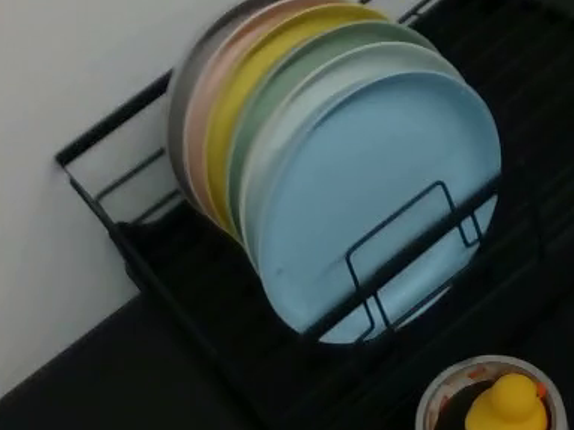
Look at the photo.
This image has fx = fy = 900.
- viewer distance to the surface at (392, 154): 623 mm
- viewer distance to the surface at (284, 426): 637 mm
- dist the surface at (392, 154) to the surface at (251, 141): 103 mm
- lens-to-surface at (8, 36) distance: 673 mm
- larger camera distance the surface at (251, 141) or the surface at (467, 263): The surface at (467, 263)
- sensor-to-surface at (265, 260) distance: 598 mm
